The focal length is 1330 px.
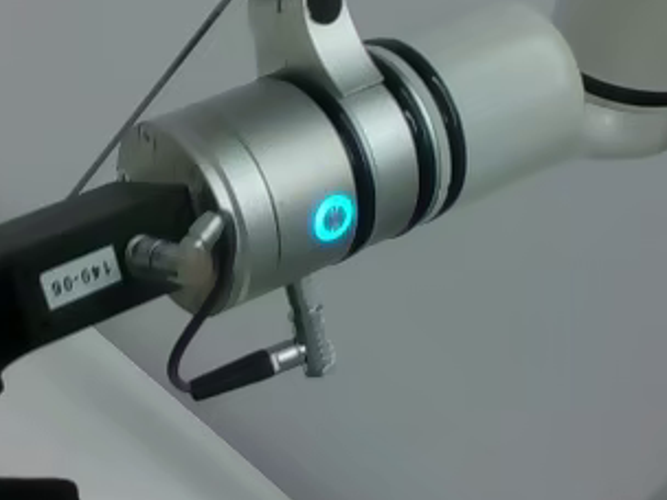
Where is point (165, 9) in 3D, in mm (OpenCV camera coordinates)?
(-104, -150, 826)

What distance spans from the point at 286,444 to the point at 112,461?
8.53 inches

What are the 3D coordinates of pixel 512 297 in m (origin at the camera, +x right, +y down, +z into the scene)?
(0.108, 0.029, 0.830)

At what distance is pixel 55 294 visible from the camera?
36.0cm

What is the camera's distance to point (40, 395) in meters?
0.644

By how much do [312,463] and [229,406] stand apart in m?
0.063

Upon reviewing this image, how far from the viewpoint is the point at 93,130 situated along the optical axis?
2.744ft

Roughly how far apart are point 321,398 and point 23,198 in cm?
22.9

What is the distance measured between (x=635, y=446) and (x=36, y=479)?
0.443 m

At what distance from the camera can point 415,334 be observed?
0.835 metres

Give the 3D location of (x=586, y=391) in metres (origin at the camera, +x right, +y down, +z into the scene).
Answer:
(0.152, 0.086, 0.832)

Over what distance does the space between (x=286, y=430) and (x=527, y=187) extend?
0.212 metres

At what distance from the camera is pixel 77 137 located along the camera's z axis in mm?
837

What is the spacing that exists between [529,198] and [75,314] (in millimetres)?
499

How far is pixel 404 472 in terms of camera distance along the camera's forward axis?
842mm

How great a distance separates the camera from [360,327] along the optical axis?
836mm

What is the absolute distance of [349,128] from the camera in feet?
1.353

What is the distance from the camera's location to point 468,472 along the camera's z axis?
840mm
